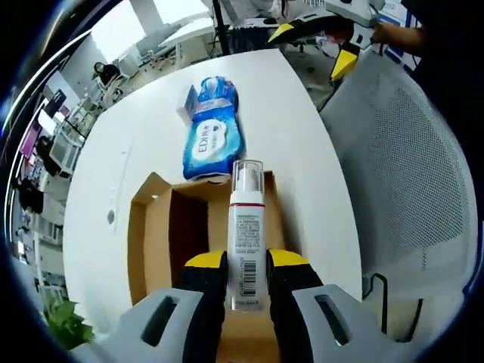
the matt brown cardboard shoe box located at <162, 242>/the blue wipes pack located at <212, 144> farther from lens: The blue wipes pack
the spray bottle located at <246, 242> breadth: 2.6 cm
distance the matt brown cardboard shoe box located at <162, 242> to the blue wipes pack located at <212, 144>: 20.5 cm
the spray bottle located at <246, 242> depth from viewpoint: 10.4 cm
